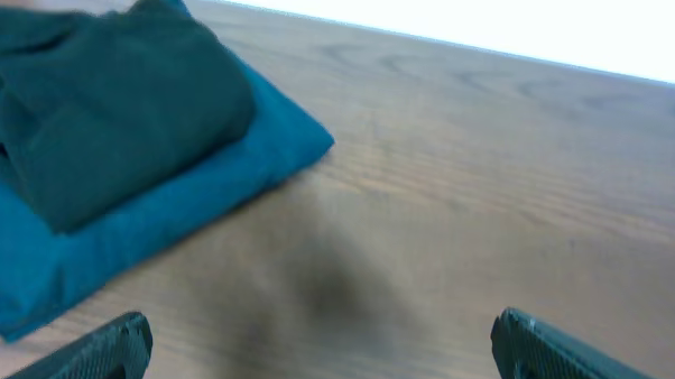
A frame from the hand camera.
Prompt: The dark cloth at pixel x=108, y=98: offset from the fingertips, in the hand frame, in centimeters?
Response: left: 13.0 centimetres, up: 3.2 centimetres, forward: 15.4 centimetres

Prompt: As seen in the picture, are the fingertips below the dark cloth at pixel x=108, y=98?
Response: yes

